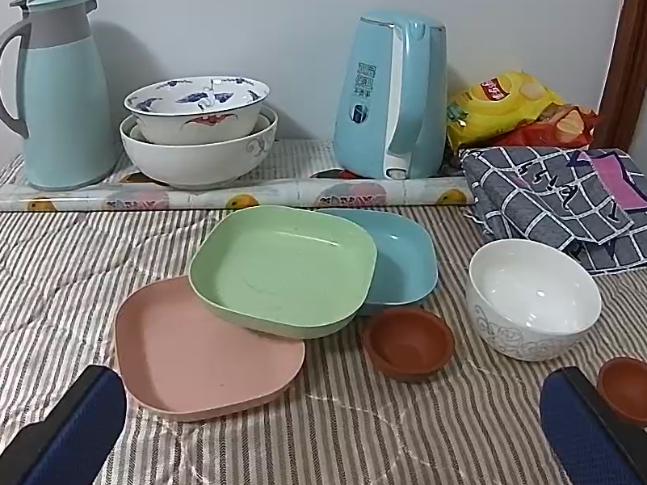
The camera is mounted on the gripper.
From the look of it, the pink plate at <187, 365> is thirty-seven centimetres from the camera.
A ruler laid along the kettle at <389, 128> would read about twenty centimetres.
The real-world width of the green plate at <277, 271> is close to fifteen centimetres.
